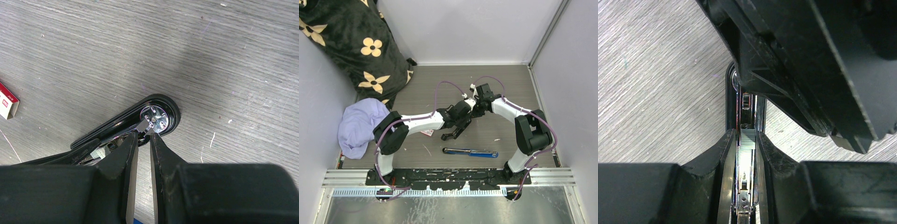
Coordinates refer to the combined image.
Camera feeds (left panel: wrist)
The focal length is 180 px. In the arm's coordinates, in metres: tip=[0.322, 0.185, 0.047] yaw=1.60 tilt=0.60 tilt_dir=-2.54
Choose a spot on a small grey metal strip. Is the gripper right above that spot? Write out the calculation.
Small grey metal strip: pixel (142, 126)
Where the gripper would land: (151, 127)
Gap right in the picture ≈ -0.006 m
Gap up in the picture ≈ 0.003 m
Picture right, in the arm's axes = (cos(yaw), sin(yaw)) = (cos(1.60), sin(1.60)) = (-0.029, 1.000)
Picture up, in the arm's axes = (-sin(yaw), cos(yaw)) = (-1.000, -0.029)
Move = gap right × picture right + gap up × picture up = -0.006 × (-0.029, 1.000) + 0.003 × (-1.000, -0.029) = (-0.003, -0.006) m
Goal = tip + move = (0.322, 0.185) + (-0.003, -0.006) = (0.319, 0.179) m
Distance to move = √((-0.003)² + (-0.006)²) = 0.007 m
Lined up (within 0.02 m)? 0.007 < 0.02, so yes
